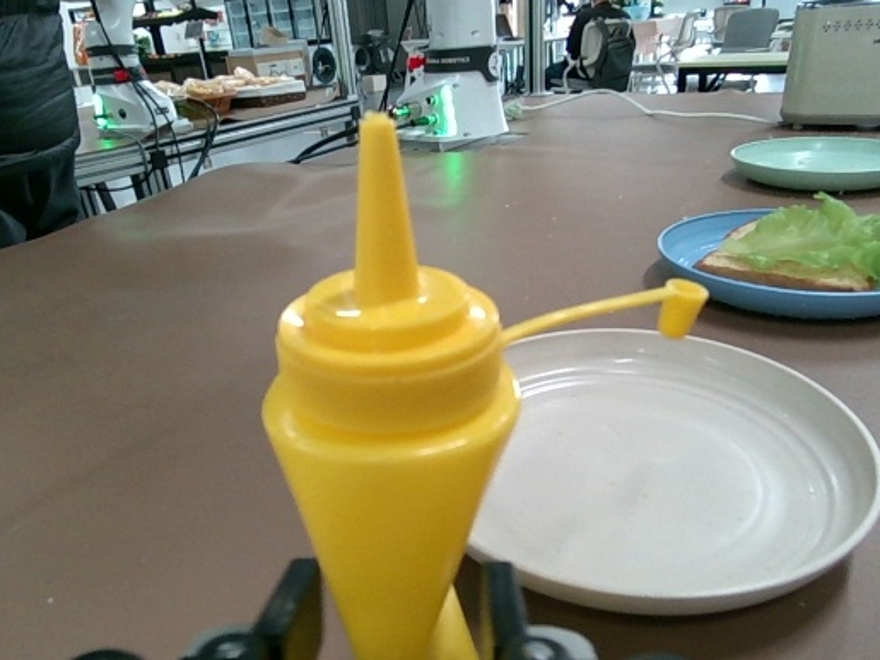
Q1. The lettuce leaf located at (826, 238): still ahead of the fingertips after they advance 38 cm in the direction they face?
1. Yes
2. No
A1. 2

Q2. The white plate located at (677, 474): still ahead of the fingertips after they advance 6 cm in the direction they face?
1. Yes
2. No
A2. 1

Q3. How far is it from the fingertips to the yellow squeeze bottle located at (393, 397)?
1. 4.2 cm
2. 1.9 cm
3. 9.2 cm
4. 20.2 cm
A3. 3

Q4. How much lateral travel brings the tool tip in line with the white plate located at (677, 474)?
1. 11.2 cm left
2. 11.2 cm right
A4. 2

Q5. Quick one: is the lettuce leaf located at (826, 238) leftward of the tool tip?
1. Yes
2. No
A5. 2

